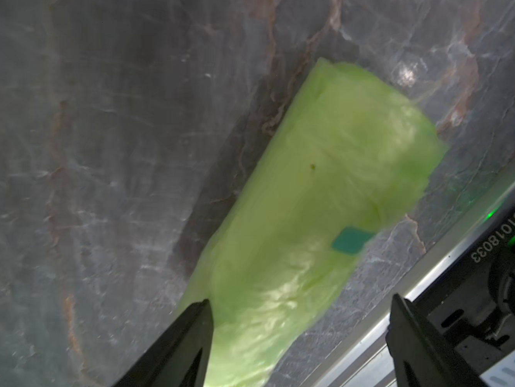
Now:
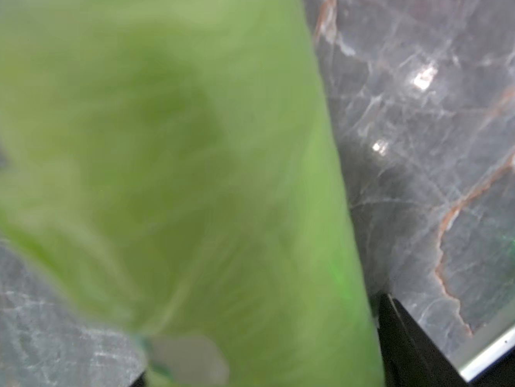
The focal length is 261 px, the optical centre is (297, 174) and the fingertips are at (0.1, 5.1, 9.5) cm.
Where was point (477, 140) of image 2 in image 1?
[429, 102]
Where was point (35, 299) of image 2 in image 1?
[100, 217]
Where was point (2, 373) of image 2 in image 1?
[60, 285]
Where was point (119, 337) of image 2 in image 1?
[163, 251]
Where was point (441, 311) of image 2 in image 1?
[404, 230]
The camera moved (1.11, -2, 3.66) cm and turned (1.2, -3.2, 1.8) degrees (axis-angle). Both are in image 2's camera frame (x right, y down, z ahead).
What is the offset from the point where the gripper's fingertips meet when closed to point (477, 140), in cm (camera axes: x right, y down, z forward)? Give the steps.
Same point in image 1: (429, 102)
Lens distortion: small, but non-square pixels can throw off triangulation
Depth ~ 7.7 cm
Right of the camera = (x - centre x) * depth / focal length = (477 - 297) * 7.7 / 261 = 5.3 cm
Down from the camera = (y - centre y) * depth / focal length = (140 - 174) * 7.7 / 261 = -1.0 cm
From the fingertips = (right, down, depth) - fingertips = (5.3, -1.0, 7.7) - (0.1, 5.1, 9.5) = (5.2, -6.1, -1.8) cm
Between the fingers? no
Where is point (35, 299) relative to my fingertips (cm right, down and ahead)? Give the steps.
Same point in image 1: (100, 217)
Lens distortion: small
Without the rotation = (100, 217) rotated by (-1.2, 3.2, -1.8) degrees = (123, 227)
Disparity in x = 123 - 35 = 88 px
Pixels from centre = 123 - 297 = -174 px
Depth = (focal length * move right - pixels from centre * move ahead) / disparity = (261 * 1.11 - (-174) * 3.66) / 88 = (289.71 - (-636.84)) / 88 = 926.55 / 88 = 10.5 cm
Right of the camera ~ -10.6 cm
Down from the camera ~ 4.7 cm
From the fingertips = (right, down, depth) - fingertips = (-10.6, 4.7, 10.5) - (0.1, 5.1, 9.5) = (-10.7, -0.4, 1.0) cm
Between the fingers? no
